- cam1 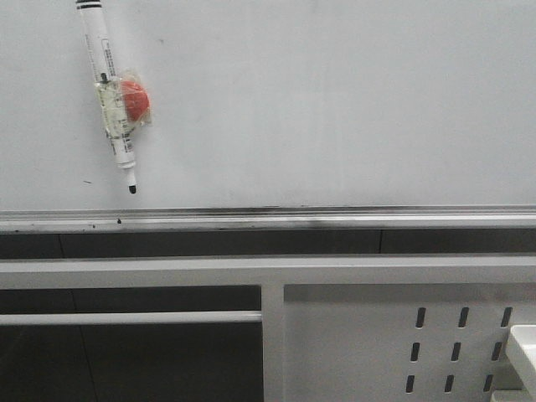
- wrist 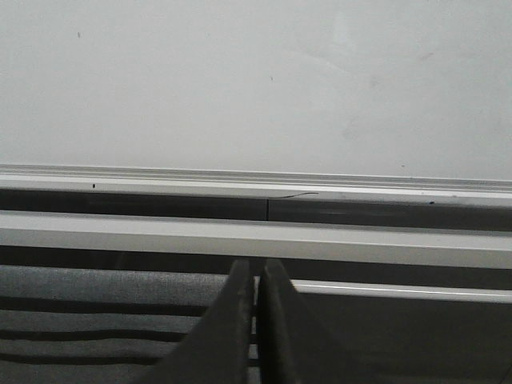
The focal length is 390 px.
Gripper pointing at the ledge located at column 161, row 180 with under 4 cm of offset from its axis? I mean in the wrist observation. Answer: no
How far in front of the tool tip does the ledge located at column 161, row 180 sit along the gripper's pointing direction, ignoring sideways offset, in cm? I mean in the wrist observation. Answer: 14.9
